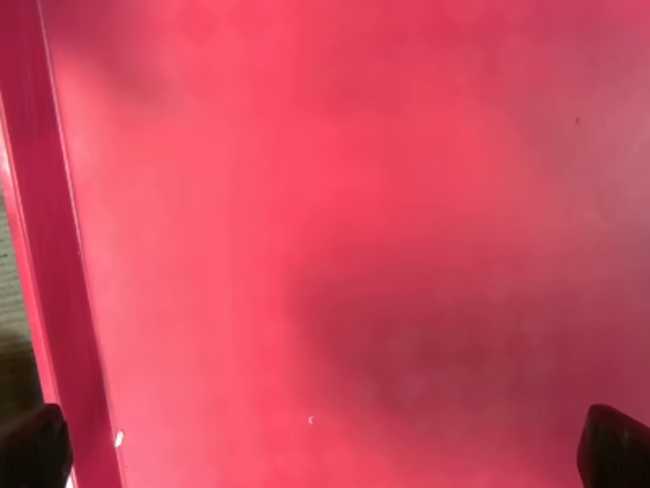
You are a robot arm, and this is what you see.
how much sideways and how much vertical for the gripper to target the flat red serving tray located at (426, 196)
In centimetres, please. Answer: 3.5 cm right, then 0.5 cm up.
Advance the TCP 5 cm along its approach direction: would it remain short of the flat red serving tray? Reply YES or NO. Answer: YES.
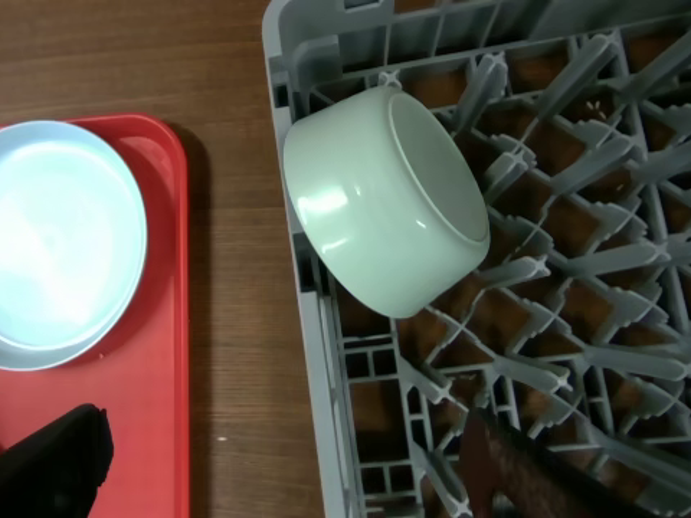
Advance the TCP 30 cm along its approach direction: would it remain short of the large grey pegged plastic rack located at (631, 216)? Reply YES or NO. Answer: NO.
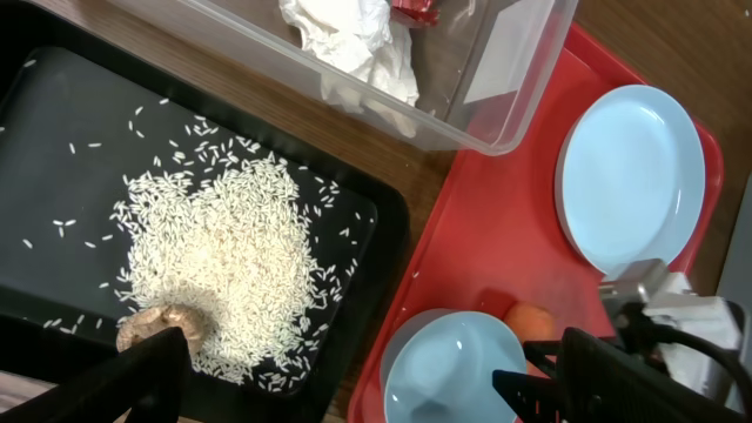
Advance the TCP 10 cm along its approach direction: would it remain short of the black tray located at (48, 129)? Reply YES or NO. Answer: YES.
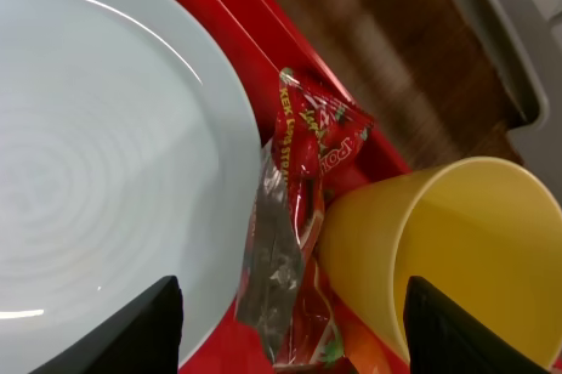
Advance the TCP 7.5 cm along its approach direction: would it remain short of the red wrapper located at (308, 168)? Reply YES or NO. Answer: NO.
